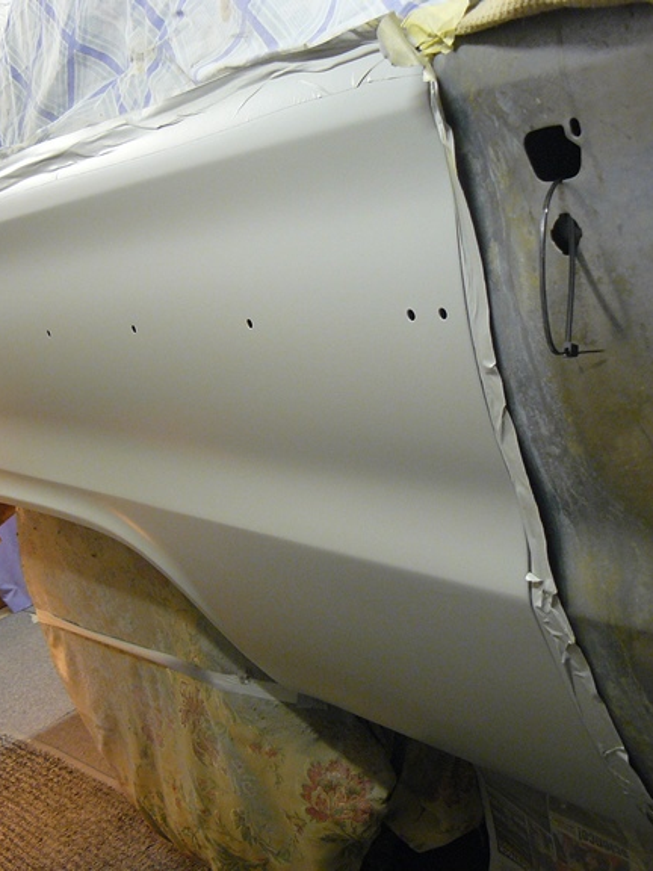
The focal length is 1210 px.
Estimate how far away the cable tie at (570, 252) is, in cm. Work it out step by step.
Edge pixels: (551, 181), (576, 358)
Physical span: about 11.0 cm
Apparent span = sqrt((576 - 551)^2 + (358 - 181)^2) = 179 px
Distance from the camera = focal length * physical span / apparent span = 1210 * 11.0 / 179 = 74.4 cm
